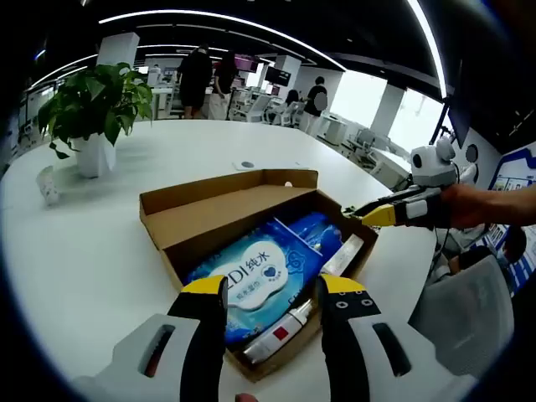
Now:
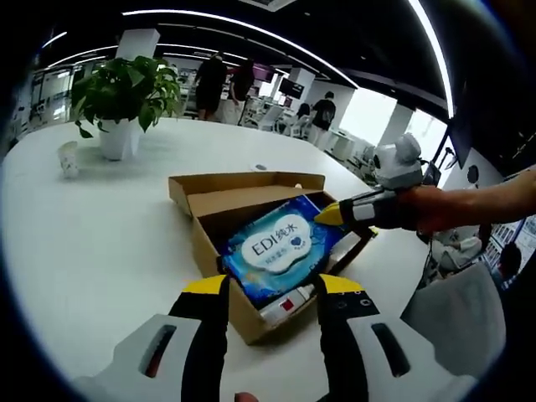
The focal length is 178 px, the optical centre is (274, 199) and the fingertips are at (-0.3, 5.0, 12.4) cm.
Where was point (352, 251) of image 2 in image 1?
[358, 255]
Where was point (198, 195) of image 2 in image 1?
[171, 211]
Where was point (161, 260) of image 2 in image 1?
[136, 285]
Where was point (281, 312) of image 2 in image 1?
[274, 342]
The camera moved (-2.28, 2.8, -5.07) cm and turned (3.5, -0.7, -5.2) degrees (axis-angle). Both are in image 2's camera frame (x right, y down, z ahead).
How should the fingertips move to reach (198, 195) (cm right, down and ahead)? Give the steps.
Same point in image 1: (171, 211)
Lens distortion: too large to triangulate
Estimated depth ≈ 32.9 cm
Right of the camera ≈ -14.9 cm
Down from the camera ≈ -0.9 cm
Offset = (right, down, depth) − fingertips = (-14.9, -0.9, 32.9) − (-0.3, 5.0, 12.4) = (-14.6, -5.9, 20.5) cm
If I closed now, would that point be between the fingertips? no
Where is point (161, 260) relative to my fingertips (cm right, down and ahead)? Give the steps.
Same point in image 1: (136, 285)
Lens distortion: too large to triangulate
Estimated depth ≈ 21.7 cm
Right of the camera ≈ -17.1 cm
Down from the camera ≈ 9.2 cm
Offset = (right, down, depth) − fingertips = (-17.1, 9.2, 21.7) − (-0.3, 5.0, 12.4) = (-16.8, 4.2, 9.3) cm
If I closed now, would that point be between the fingertips? no
